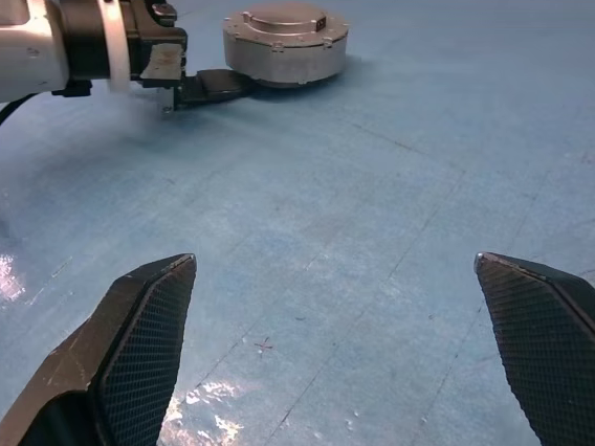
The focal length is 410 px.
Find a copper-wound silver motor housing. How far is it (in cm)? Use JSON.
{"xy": [286, 45], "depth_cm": 31.8}
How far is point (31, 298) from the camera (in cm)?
20.4
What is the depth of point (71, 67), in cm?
25.2
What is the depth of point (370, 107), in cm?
32.5
